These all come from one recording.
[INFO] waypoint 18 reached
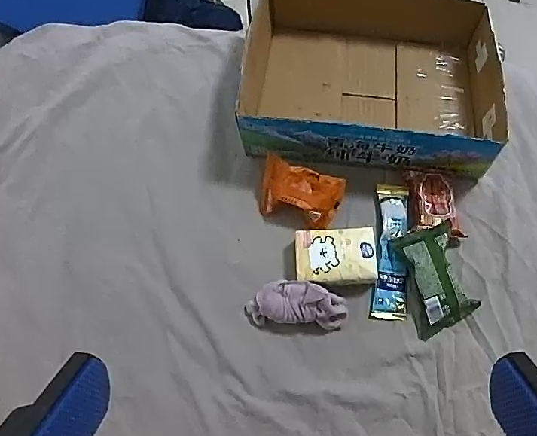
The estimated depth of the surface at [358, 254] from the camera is 48.4 centimeters.
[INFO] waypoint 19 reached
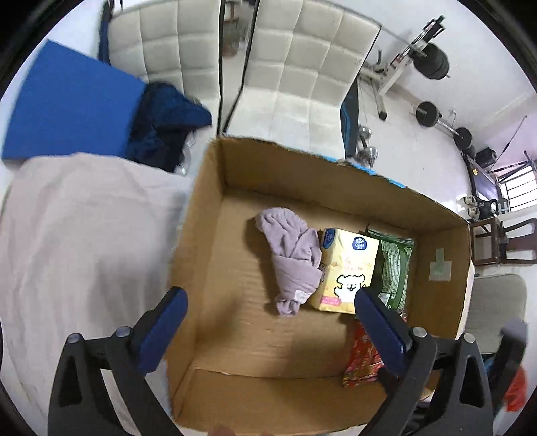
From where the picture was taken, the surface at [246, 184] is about 24.4 centimeters away.
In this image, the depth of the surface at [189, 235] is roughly 15.6 centimeters.
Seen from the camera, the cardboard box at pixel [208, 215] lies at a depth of 19.9 centimeters.
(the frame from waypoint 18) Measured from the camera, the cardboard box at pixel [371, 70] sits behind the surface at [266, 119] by 13.0 centimeters.
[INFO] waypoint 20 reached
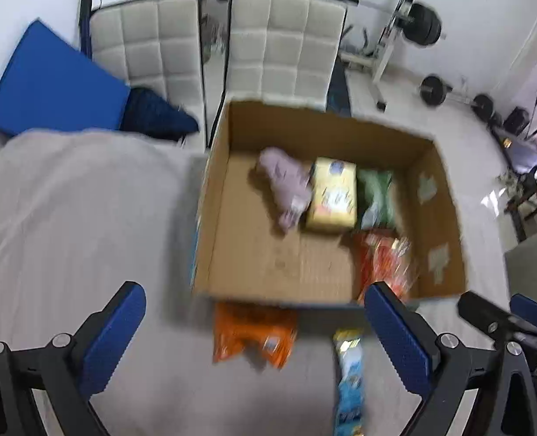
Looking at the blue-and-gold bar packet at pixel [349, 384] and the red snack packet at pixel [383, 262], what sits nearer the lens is the blue-and-gold bar packet.
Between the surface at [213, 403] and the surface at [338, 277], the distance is 23.8 centimeters.
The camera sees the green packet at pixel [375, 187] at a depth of 37.7 centimeters.
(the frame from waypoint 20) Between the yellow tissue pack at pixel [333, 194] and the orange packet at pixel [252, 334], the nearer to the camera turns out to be the orange packet.
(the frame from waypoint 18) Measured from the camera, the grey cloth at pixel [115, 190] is 57.7 centimeters away.
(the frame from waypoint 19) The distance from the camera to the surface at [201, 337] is 21.9 centimeters.
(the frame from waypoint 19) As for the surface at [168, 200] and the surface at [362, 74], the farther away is the surface at [362, 74].
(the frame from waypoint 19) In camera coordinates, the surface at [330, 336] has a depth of 24.7 centimeters.
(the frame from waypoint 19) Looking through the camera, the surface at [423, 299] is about 24.3 centimeters away.
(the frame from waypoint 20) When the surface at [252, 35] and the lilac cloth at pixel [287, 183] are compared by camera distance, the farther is the surface at [252, 35].
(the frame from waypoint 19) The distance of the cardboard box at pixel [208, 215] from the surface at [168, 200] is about 8.4 centimeters.
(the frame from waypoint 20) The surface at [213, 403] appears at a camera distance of 27.1 centimeters.
